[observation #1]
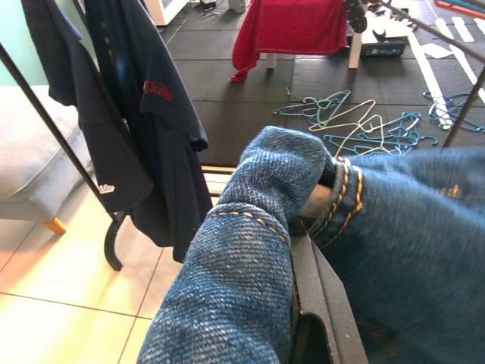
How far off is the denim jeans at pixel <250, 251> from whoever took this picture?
7.0 cm
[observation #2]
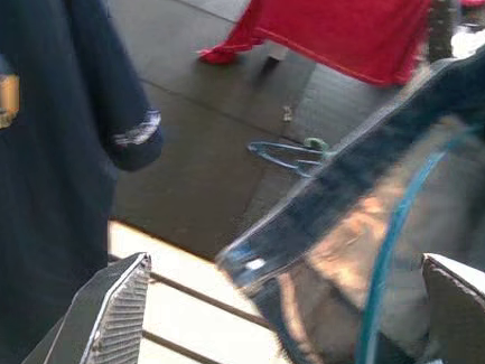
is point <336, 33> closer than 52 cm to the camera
nope
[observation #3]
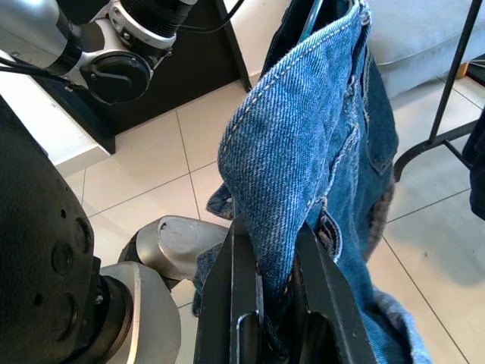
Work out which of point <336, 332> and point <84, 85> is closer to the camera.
point <336, 332>
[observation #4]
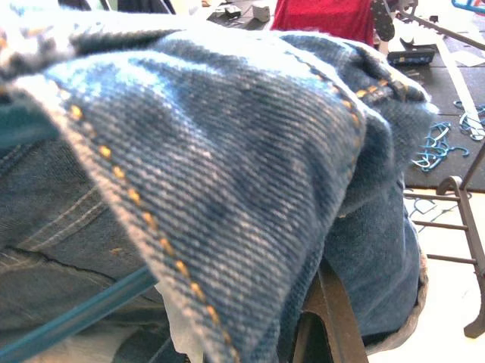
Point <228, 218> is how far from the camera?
5.9 cm
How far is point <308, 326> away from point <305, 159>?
3.7 cm
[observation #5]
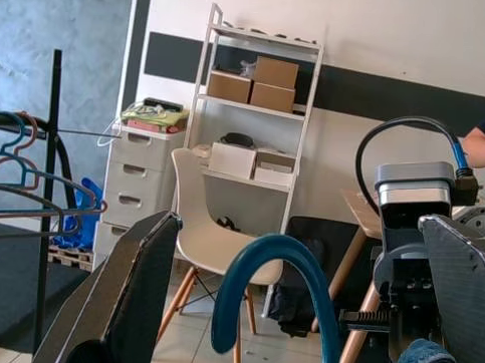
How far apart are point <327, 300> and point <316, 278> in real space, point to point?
1.0 cm
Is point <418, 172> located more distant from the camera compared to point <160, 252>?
yep
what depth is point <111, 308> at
7.1 cm
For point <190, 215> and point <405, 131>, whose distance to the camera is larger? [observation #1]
point <405, 131>
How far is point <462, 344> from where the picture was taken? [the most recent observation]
8.1 cm
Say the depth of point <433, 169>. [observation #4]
98.0 cm
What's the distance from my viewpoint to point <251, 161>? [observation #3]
6.9 cm
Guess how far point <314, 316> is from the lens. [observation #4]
6.9 cm
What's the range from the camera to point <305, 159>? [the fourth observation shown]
6.1 cm
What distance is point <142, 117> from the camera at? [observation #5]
170.7 cm
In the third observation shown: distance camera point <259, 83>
7.0 cm
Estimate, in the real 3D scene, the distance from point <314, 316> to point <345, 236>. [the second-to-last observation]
5.0 cm
